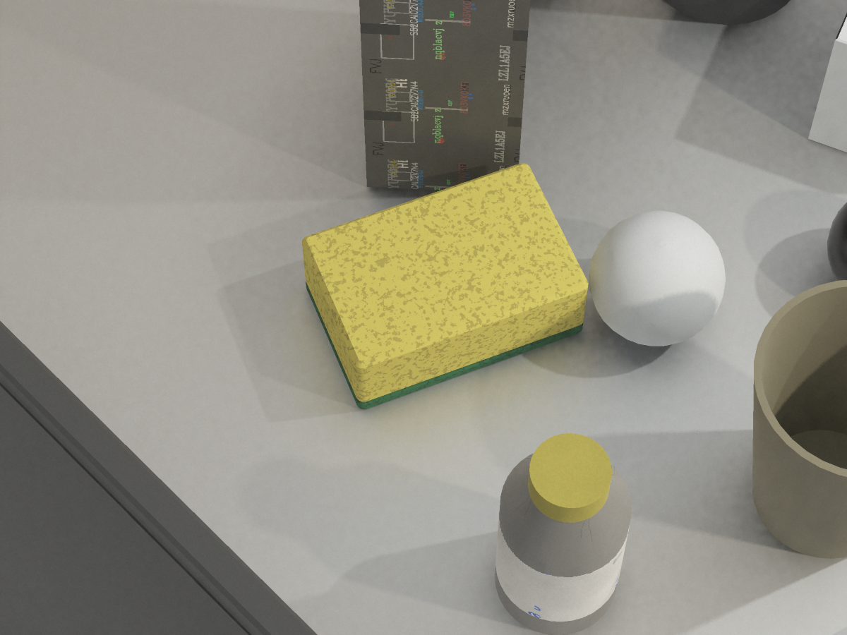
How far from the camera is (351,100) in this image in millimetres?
1013

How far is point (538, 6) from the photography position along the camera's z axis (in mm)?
1038

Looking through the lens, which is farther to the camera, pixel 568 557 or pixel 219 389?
pixel 219 389

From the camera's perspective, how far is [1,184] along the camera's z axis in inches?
39.02

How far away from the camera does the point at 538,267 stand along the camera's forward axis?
924mm

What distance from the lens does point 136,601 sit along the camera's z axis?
0.540m

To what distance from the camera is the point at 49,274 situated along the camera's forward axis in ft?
3.178

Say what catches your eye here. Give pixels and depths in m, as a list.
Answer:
- bottle (562, 535): 0.820 m
- sponge (444, 285): 0.920 m

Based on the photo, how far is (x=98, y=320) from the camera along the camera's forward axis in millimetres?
958

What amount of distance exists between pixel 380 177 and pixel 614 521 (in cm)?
22.6

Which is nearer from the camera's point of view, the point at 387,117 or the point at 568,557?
the point at 568,557

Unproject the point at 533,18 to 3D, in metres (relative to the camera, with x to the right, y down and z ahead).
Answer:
(0.051, -0.138, 1.035)

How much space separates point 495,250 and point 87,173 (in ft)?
0.639

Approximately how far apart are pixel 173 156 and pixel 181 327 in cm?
8.7

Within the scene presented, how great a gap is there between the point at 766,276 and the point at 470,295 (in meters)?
0.139

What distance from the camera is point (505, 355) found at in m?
0.944

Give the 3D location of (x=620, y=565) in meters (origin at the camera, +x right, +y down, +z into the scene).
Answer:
(0.076, 0.096, 0.863)

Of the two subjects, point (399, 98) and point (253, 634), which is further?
point (399, 98)
